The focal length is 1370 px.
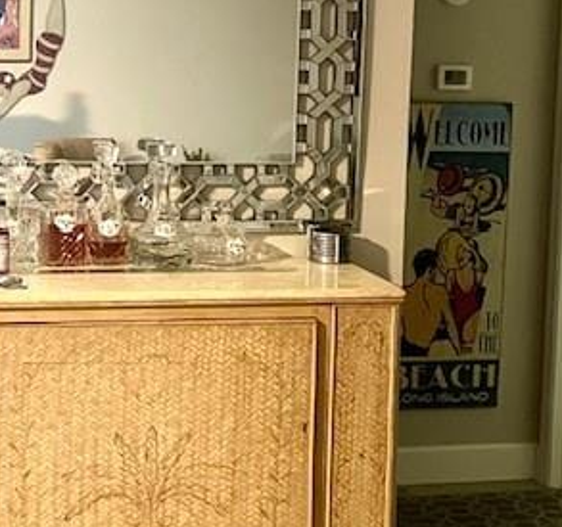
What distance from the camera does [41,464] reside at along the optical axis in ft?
9.68

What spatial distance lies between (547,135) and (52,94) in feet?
7.81

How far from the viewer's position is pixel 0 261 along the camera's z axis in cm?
307

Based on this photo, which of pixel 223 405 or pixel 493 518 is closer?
pixel 223 405

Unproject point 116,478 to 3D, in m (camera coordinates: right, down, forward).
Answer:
(-0.36, 0.47, 3.00)

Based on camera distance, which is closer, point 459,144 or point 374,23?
point 374,23

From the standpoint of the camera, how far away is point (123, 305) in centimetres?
293

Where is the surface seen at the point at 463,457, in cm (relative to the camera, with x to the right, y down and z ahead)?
(68, 73, 519)

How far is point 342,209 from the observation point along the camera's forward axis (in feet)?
11.8

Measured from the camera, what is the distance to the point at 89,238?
10.5 feet

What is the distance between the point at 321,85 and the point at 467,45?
1.62 metres

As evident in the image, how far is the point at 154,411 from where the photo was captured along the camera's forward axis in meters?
3.00

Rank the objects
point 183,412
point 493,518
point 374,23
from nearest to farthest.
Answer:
1. point 183,412
2. point 374,23
3. point 493,518

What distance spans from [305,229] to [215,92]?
420 mm

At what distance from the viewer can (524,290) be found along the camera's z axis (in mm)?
5211

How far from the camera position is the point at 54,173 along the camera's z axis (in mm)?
3317

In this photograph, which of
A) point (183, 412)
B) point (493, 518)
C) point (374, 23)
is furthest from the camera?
point (493, 518)

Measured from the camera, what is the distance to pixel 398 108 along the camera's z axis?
3616mm

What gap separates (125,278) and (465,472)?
2.44 meters

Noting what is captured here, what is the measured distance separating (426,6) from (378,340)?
2158mm

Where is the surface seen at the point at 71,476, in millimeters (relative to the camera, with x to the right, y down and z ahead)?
(-457, 465, 2971)

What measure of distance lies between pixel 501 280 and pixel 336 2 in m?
1.94
